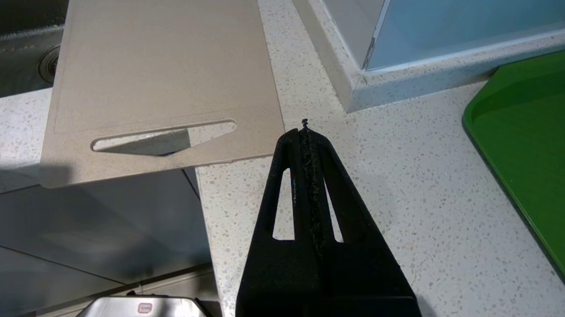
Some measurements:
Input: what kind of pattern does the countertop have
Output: small speckles
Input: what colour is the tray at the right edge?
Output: The tray is green.
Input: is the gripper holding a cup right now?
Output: No, there's no cup in the gripper.
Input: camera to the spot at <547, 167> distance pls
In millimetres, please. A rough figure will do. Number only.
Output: 331
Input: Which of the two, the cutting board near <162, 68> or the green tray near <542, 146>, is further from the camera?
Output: cutting board
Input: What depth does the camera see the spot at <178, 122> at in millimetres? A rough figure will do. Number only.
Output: 360
